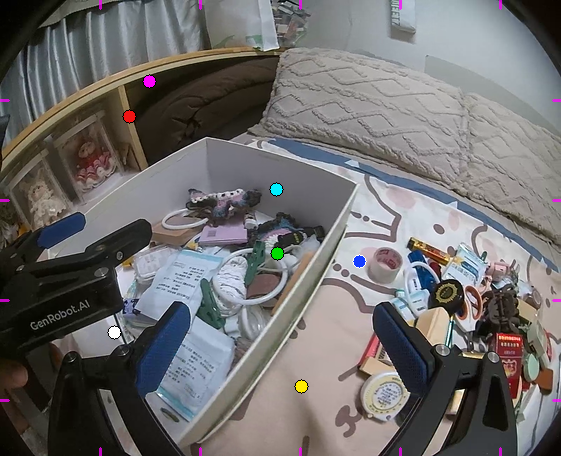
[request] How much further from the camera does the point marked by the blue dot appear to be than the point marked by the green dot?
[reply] approx. 5.4 centimeters
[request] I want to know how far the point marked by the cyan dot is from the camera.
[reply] approx. 31.3 centimeters
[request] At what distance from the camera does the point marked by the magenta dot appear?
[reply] approx. 44.2 centimeters
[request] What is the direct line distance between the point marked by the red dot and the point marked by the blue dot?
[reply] approx. 58.0 centimeters
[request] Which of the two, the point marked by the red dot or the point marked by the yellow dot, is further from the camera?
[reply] the point marked by the red dot
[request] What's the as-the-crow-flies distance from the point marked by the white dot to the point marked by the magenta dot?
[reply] approx. 69.9 centimeters
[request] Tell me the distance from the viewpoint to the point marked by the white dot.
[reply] approx. 20.2 centimeters
